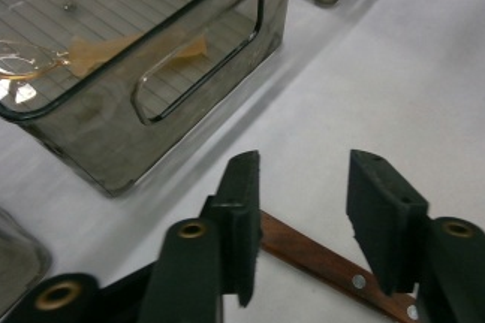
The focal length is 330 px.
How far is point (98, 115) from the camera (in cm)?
11.6
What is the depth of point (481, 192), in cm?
18.2
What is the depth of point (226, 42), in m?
0.213
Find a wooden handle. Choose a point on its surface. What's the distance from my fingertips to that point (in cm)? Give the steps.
Where the fingertips would meet: pixel (307, 172), depth ≈ 11.2 cm
Wooden handle: pixel (286, 242), depth ≈ 15.0 cm
Forward = object depth - fingertip depth = 15.0 - 11.2 = 3.8 cm
Right of the fingertips ≈ -0.6 cm
Down from the fingertips ≈ 3.5 cm
Distance = √(forward² + right² + down²) = √(3.8² + (-0.6)² + 3.5²) = 5.2 cm
